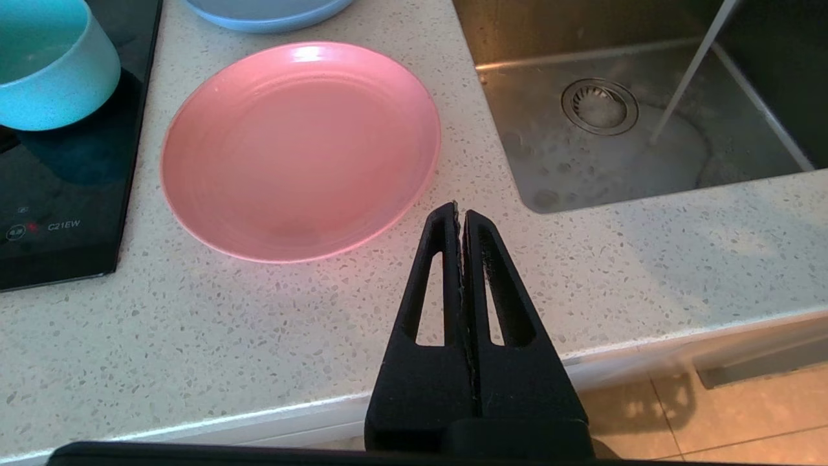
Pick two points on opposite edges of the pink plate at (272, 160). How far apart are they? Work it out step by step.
Actual span: about 20.3 cm
Edges: (166, 196), (435, 107)
Apparent span = sqrt((435 - 166)^2 + (196 - 107)^2) = 283 px
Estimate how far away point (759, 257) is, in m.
0.290
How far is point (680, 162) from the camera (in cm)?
59.4
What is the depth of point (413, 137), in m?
0.325
